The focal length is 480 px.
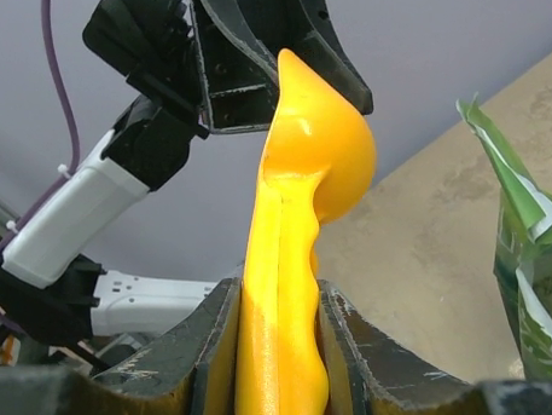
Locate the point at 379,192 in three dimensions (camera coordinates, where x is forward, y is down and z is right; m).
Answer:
(0.839, -0.025, 0.183)

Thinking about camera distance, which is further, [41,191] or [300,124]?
[41,191]

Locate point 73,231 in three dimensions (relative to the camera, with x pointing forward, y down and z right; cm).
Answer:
(46.2, 2.4, -19.7)

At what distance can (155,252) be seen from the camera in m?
0.834

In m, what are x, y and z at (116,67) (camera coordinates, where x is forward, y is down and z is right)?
(0.376, -0.108, -0.124)

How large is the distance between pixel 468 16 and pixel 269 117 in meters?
0.692

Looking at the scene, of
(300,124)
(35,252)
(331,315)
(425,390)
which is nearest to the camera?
(425,390)

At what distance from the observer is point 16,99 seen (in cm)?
67.7

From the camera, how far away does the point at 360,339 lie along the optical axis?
3.70 inches

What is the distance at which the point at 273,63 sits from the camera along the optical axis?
255mm

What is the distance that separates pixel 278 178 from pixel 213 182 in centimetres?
65.4

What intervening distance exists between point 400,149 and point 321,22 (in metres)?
0.637

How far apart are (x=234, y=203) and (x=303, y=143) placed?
67.5 centimetres

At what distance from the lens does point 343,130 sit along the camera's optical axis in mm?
182

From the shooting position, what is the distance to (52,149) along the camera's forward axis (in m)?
0.720

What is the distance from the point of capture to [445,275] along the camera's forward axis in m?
0.643

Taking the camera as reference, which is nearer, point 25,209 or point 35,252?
point 35,252

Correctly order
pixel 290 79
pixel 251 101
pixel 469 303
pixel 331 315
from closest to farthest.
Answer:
pixel 331 315 < pixel 290 79 < pixel 251 101 < pixel 469 303

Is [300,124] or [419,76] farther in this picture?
[419,76]

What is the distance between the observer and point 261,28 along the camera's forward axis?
1.003 ft

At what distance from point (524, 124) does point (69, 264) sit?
704mm

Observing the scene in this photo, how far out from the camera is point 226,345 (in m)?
0.102

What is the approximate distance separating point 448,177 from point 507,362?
342 millimetres
